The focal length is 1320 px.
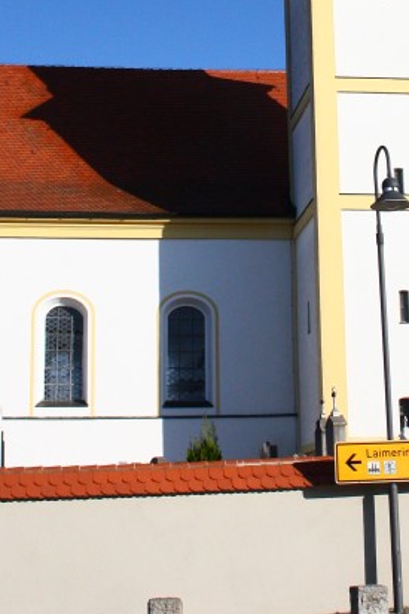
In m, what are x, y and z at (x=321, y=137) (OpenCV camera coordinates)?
(2.12, -3.06, 23.64)

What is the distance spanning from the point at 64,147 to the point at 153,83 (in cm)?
368

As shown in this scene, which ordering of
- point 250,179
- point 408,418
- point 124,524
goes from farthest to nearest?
1. point 250,179
2. point 408,418
3. point 124,524

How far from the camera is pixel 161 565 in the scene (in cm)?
1494

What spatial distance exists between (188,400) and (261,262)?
3.13 metres

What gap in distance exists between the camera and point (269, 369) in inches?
1040

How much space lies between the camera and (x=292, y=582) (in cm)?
1523

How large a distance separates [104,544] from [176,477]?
1.04 meters

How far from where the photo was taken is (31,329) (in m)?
26.2

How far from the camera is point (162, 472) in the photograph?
1505 centimetres

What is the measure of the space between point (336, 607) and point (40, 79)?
60.7 feet

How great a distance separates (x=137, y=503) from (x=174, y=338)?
39.0 feet

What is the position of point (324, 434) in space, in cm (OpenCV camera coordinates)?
(192, 201, 2129)

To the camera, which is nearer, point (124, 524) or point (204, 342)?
point (124, 524)

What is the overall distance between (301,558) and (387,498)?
1229 mm

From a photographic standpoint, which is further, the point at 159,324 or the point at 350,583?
the point at 159,324

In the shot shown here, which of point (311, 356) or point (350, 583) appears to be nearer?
point (350, 583)

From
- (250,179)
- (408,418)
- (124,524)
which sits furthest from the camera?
(250,179)

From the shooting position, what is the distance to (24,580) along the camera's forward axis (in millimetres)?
14774

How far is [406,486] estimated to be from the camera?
15.6 meters

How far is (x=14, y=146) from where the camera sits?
92.7 ft

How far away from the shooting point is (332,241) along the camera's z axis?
23284mm

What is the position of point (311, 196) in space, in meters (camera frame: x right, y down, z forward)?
(2.00, -2.05, 24.50)
